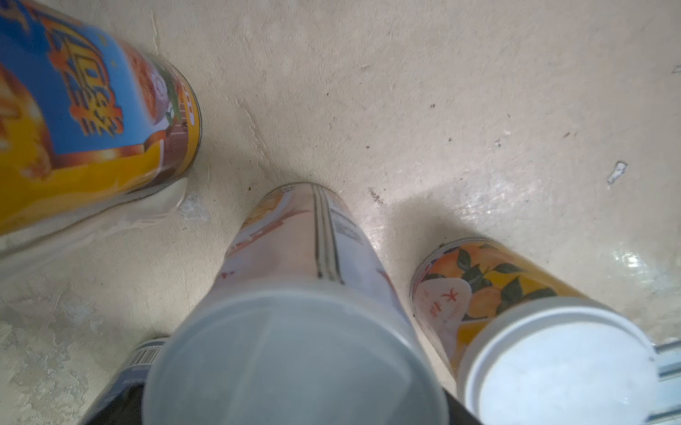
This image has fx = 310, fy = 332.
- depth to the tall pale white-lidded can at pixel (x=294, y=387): 6cm
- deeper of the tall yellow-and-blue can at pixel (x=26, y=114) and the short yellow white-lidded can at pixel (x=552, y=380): the short yellow white-lidded can
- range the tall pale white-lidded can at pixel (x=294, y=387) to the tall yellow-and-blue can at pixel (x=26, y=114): 7cm
